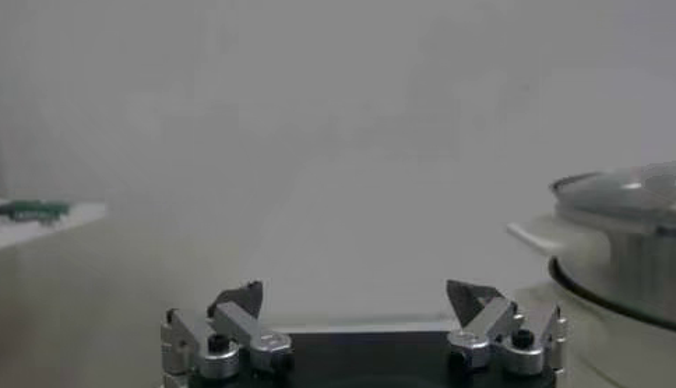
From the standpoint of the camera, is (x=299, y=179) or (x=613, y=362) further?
(x=299, y=179)

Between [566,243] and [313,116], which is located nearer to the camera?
[566,243]

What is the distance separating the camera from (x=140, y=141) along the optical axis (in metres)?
0.675

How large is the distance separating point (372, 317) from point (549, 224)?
0.388m

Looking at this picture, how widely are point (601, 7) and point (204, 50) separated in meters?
0.550

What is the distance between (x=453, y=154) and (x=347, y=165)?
151mm

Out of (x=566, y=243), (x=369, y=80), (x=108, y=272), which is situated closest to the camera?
(x=566, y=243)

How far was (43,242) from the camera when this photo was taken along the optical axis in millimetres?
701

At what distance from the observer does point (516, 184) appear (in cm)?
65.2

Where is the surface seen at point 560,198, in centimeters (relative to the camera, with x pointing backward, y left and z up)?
(-36.0, -17.4, -0.4)

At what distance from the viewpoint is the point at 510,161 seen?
64.8 cm

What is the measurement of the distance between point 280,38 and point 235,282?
365 mm

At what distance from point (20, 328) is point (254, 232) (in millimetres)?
414

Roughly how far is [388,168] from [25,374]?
66.4cm

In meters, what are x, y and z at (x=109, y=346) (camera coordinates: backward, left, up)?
(-0.717, 0.358, -0.239)

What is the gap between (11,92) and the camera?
0.678 metres

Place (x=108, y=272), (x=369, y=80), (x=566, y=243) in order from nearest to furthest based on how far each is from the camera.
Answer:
(x=566, y=243)
(x=369, y=80)
(x=108, y=272)

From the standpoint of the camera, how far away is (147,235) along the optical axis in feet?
2.270

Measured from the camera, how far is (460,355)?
15.7cm

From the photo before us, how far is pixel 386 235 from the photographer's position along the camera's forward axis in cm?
67.2

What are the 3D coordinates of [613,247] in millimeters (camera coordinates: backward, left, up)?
(-303, -182, -35)

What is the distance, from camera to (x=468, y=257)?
2.194 feet

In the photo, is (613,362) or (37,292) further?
(37,292)
